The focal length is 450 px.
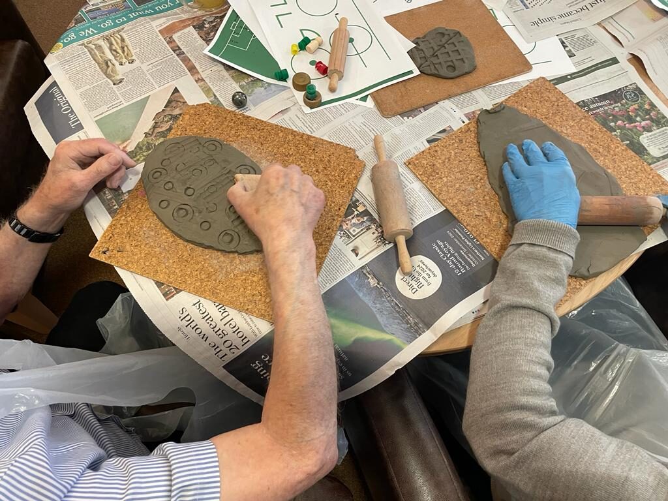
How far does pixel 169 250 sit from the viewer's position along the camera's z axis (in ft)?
2.65

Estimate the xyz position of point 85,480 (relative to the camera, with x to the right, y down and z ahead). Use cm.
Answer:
(-29, 27, 53)

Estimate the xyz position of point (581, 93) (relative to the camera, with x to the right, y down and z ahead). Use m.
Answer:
(0.56, -0.36, 1.01)

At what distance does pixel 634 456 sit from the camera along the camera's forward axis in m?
0.58

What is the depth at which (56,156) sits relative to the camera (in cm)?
85

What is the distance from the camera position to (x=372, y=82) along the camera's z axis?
1.02 m

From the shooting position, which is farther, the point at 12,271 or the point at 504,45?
the point at 504,45

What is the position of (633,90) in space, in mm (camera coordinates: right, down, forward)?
(687, -367, 1021)

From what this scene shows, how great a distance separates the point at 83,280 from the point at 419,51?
1.31 m

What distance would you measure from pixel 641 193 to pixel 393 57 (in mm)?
603

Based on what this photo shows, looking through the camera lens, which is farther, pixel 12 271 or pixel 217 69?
pixel 217 69

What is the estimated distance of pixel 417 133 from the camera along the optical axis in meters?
0.96

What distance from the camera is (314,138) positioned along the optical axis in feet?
3.10

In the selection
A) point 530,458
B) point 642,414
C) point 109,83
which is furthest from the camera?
point 109,83

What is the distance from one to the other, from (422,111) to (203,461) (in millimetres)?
804

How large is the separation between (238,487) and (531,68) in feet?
3.44

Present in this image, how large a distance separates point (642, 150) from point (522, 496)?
0.74 meters

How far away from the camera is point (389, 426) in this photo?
767 millimetres

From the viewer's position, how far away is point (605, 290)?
3.40ft

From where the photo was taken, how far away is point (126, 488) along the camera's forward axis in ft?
1.71

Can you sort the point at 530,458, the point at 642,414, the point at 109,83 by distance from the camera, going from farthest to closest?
1. the point at 109,83
2. the point at 642,414
3. the point at 530,458

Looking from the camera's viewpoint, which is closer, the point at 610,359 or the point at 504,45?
the point at 610,359

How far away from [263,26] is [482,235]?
721 millimetres
